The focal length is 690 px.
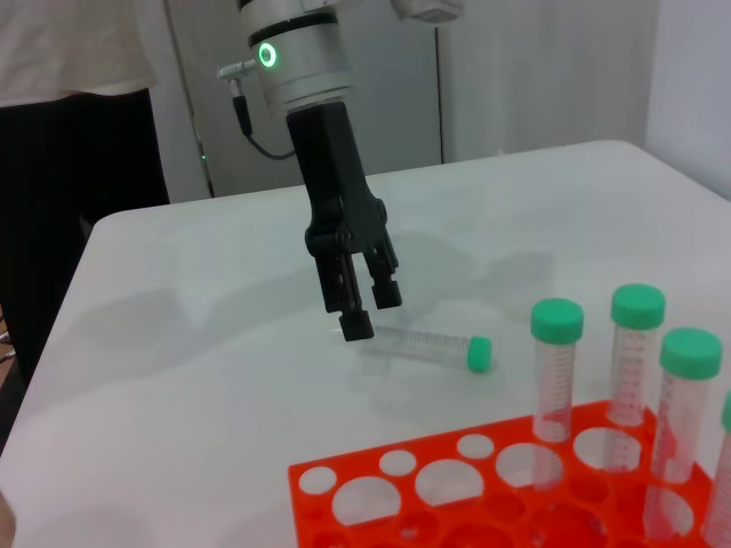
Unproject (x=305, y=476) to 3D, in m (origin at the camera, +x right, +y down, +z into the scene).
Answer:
(-0.032, 0.094, 0.325)

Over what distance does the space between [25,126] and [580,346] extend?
3.556 feet

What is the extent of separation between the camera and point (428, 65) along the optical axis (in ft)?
6.451

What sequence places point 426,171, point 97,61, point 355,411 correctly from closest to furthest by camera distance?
point 355,411
point 426,171
point 97,61

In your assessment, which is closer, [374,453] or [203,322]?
[374,453]

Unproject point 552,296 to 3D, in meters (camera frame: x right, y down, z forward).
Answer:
(0.139, 0.016, 0.536)

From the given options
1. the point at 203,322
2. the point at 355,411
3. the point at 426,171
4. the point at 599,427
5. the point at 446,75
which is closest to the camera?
the point at 599,427

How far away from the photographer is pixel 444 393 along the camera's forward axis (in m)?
0.445

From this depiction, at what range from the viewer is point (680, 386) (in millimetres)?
267

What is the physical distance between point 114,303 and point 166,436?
18.3cm

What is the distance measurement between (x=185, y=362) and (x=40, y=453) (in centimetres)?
10.8

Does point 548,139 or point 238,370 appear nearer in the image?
point 238,370

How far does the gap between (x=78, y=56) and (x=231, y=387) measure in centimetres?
95.7

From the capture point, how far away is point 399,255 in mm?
609

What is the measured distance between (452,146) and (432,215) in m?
1.317

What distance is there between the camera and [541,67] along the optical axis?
122.6 cm

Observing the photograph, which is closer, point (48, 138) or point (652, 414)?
point (652, 414)

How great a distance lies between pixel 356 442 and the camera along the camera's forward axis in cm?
41.2

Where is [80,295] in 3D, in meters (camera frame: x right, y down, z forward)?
(-0.246, 0.016, 0.586)

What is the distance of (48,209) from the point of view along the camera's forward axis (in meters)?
1.296

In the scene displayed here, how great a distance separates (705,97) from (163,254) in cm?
53.2

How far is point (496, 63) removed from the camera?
4.814ft

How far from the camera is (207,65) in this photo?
79.35 inches
